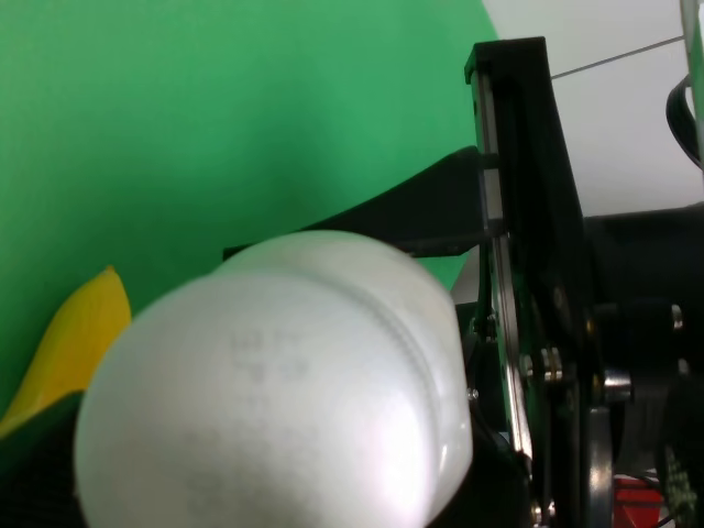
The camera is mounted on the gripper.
Prompt: How far off is the spot at (363, 108) from the spot at (409, 32)? Use inches.
Response: Somewhere around 3.3 inches.

Prompt: The spot at (363, 108) vs the spot at (156, 212): is the first one farther from the camera? Write 1 for yes and 0 for no.
Response: 1

Prompt: Range to the spot at (406, 84)? Use inches.
Response: The depth is 19.4 inches.

Prompt: For the log: distance between the spot at (288, 186) and the spot at (156, 212)? Use inches.
Response: Best guess: 3.7 inches.

Prompt: Give me the range from the camera to the spot at (63, 361). Use inches.
Response: About 10.4 inches from the camera.

